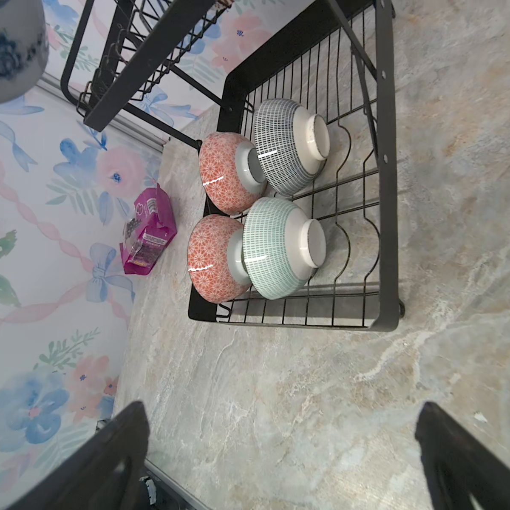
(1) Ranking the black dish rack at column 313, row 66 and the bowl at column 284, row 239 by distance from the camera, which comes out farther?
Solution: My answer is the black dish rack.
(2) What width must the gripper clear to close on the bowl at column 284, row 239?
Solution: Looks like 0.090 m.
